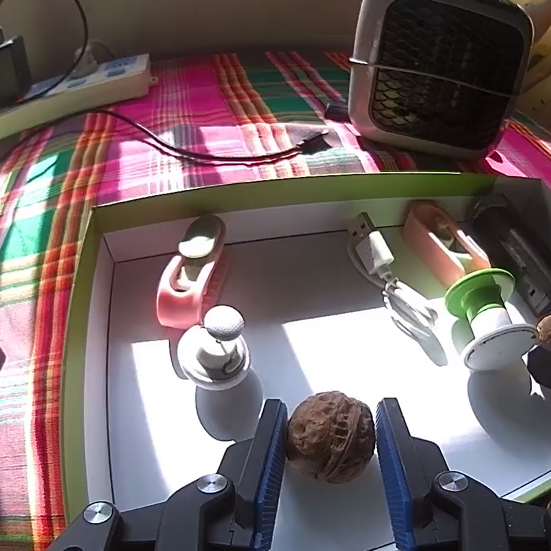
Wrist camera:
**A point further along the ray from the power strip past the wrinkled brown walnut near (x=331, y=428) lies on which side of the wrinkled brown walnut, right or left? Format: JSON**
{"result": "right"}

**Cropping steadily from the right border, which object starts losing pixels first: the wrinkled brown walnut or the power strip? Format: JSON**
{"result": "the wrinkled brown walnut"}

**Which of the wrinkled brown walnut or the power strip would a wiper moving upward from the image's bottom border reach sooner? Format: JSON**
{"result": "the wrinkled brown walnut"}

**To make 'the wrinkled brown walnut is ___ the camera than the power strip' true, which would you put in the blank, farther from or closer to? Format: JSON**
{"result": "closer to"}

**If a photographer sorted just the power strip and the wrinkled brown walnut into near and far layers, would the wrinkled brown walnut go in the background or the foreground? Format: JSON**
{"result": "the foreground"}

